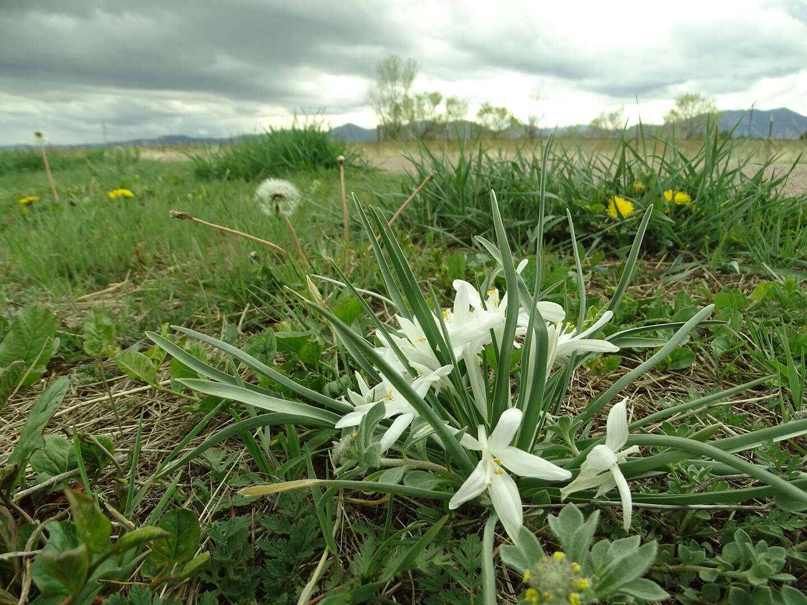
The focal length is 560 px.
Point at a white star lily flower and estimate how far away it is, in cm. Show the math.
Position in the image: (499, 476)
Edges: (508, 409), (510, 536)
Apparent size = sqrt((510 - 508)**2 + (536 - 409)**2) = 127 px
Physical size ~ 4.6 cm
Depth = focal length * physical size / apparent size = 560 * 4.6 / 127 = 20.3 cm
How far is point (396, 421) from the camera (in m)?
0.22
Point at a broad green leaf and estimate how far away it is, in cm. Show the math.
Position in the image: (38, 420)
Edges: (16, 461), (63, 376)
Apparent size = sqrt((63 - 16)**2 + (461 - 376)**2) = 97 px
Physical size ~ 4.9 cm
Depth = focal length * physical size / apparent size = 560 * 4.9 / 97 = 28.3 cm
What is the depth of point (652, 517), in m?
0.24
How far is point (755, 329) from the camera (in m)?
0.36
